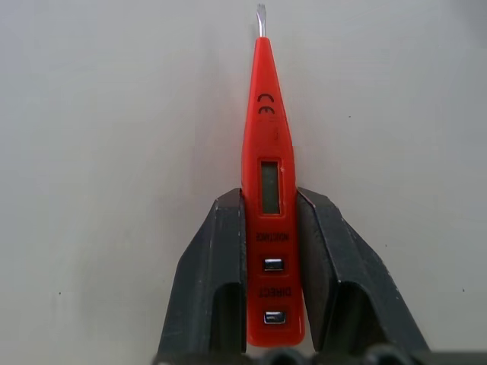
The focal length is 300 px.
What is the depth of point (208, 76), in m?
0.11
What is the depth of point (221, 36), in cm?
12.1
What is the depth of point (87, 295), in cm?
8.9
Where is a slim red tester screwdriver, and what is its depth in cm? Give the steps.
Location: (268, 191)
Opposite edges: (242, 176), (295, 174)
Size in the image = √((295 − 242)² + (176 − 174)²) = 53 px
Actual size ≈ 1.6 cm
Distance from the camera = focal length × actual size / size in the image = 300 × 1.6 / 53 = 9.1 cm
